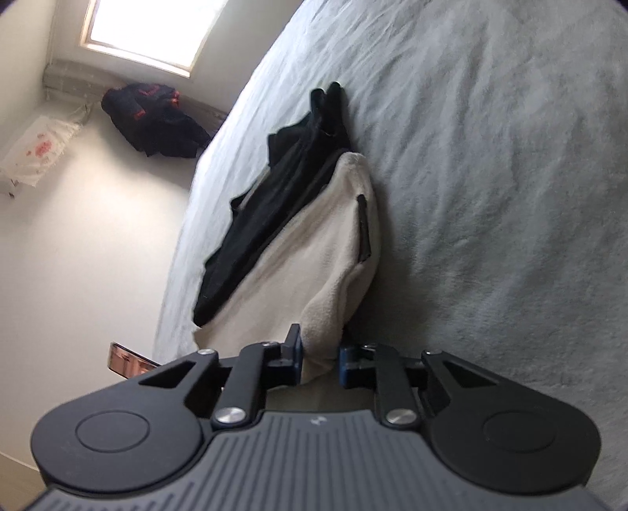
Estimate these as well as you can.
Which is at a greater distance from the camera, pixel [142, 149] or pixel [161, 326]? pixel [142, 149]
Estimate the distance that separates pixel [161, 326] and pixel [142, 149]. ~182.4 centimetres
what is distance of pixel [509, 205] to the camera ~9.4 centimetres
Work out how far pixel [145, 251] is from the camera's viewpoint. ~192.6 centimetres
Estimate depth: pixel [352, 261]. ~13.3 centimetres
